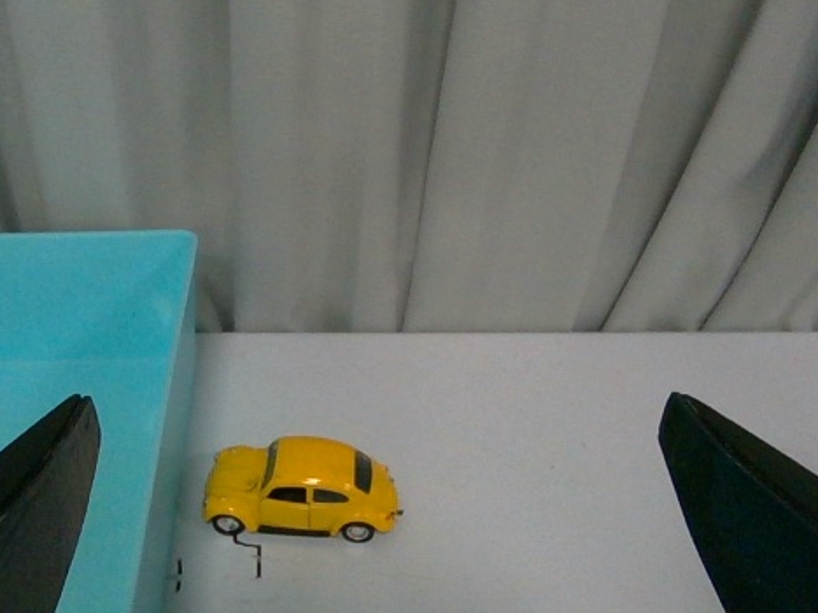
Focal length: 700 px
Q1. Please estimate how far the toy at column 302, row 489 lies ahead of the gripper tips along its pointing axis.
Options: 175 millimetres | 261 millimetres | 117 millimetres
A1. 175 millimetres

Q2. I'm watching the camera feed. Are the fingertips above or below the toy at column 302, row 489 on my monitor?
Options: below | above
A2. above

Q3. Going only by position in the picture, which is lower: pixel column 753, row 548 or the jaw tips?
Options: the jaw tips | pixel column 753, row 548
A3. pixel column 753, row 548

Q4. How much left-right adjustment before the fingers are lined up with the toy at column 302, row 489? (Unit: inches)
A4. 0.4 inches left

